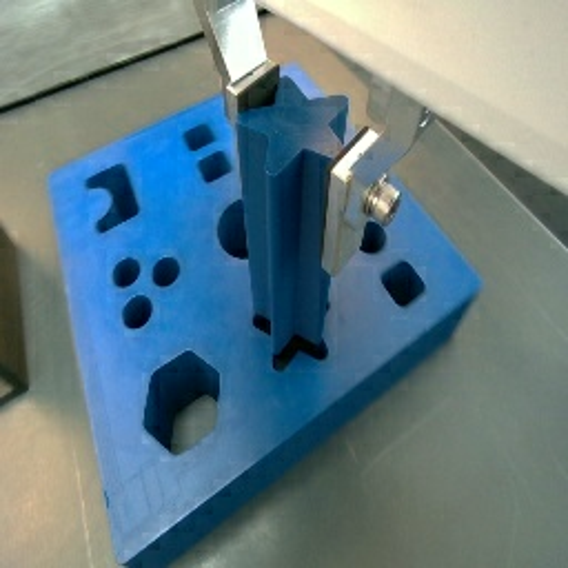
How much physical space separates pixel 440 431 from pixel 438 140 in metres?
0.23

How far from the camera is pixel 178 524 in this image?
16.3cm

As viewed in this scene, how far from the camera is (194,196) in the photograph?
25.4 centimetres

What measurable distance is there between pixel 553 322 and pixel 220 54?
27.5 cm

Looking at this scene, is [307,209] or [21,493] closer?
[307,209]

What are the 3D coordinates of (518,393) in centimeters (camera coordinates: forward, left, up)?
(23.3, -16.3, -5.6)

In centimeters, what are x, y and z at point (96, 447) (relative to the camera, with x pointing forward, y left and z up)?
(17.6, 9.3, -6.3)

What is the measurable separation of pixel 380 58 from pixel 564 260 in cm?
29.0

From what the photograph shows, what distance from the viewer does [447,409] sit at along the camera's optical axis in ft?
0.75

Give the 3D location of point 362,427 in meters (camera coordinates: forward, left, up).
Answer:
(0.225, -0.056, -0.070)

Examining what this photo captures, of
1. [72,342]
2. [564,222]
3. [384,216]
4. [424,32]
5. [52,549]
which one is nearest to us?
[424,32]

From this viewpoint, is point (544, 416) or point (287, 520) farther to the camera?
point (544, 416)

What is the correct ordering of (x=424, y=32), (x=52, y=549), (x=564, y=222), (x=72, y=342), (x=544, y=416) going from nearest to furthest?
(x=424, y=32), (x=52, y=549), (x=544, y=416), (x=72, y=342), (x=564, y=222)

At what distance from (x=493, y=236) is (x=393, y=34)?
26.9 centimetres

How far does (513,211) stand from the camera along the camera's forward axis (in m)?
0.30

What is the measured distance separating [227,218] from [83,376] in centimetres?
12.0

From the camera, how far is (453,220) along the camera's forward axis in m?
0.30

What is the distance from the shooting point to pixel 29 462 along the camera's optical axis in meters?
0.22

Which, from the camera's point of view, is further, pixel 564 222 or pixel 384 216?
pixel 564 222

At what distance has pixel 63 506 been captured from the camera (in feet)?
0.69

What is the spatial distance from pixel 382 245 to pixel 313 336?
0.305 feet

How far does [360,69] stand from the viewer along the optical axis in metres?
0.41

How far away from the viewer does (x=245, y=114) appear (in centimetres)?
12.5
